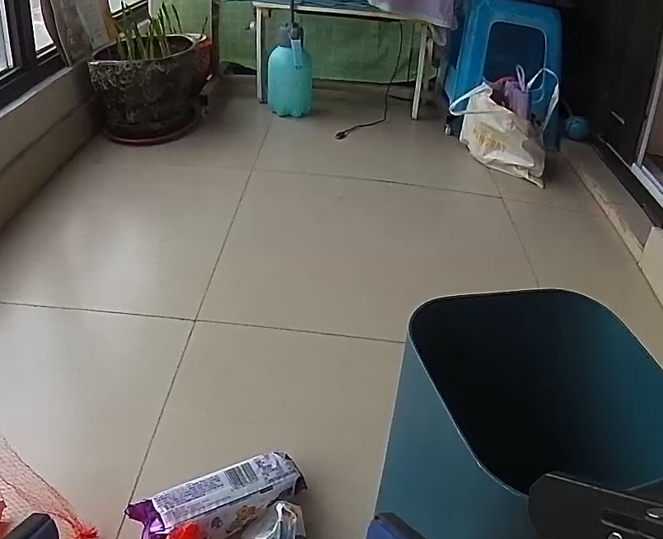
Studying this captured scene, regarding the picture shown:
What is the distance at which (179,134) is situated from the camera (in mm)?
1510

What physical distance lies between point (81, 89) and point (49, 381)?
92.9 centimetres

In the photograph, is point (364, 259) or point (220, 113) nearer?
point (364, 259)

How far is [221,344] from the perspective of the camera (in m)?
0.854

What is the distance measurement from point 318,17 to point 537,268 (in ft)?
3.529

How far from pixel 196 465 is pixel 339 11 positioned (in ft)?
4.388

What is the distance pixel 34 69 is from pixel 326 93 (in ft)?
2.897

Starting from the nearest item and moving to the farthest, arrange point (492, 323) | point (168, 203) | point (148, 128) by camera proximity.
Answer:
point (492, 323) < point (168, 203) < point (148, 128)

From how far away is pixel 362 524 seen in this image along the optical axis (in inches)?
24.76

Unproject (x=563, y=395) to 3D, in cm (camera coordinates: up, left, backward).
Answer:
(-11.3, -23.1, -56.8)

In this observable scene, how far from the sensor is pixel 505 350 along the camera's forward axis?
0.555 metres

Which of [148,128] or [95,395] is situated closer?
[95,395]

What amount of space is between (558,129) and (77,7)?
1.356m

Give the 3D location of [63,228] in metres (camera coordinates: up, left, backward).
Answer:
(0.089, 0.503, -1.095)

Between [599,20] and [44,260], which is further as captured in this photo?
[599,20]

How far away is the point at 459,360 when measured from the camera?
21.32 inches

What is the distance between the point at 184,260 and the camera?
1029 mm

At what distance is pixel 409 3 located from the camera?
1.501 metres

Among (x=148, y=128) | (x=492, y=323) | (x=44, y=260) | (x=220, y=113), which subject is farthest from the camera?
(x=220, y=113)

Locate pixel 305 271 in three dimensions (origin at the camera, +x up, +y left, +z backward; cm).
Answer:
(-0.3, 4.2, -103.3)

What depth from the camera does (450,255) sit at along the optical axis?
1.131 meters

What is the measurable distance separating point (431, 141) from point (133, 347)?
1.065 meters

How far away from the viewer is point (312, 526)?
62.0cm
